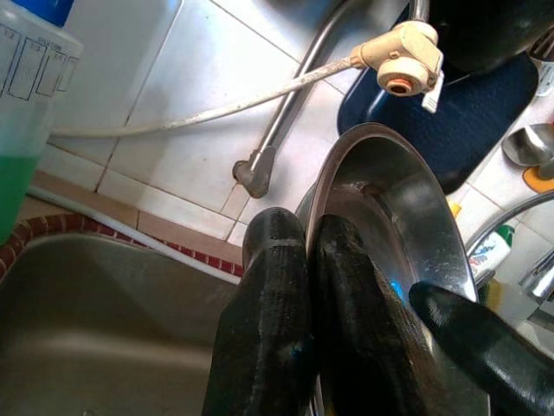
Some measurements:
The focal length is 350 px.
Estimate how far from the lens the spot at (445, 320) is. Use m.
0.183 m
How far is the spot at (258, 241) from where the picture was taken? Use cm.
8.3 cm
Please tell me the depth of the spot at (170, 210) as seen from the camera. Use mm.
477 mm
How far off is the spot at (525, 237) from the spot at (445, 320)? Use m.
0.740 m
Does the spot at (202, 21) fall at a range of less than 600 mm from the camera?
yes
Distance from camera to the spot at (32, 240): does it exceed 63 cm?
no
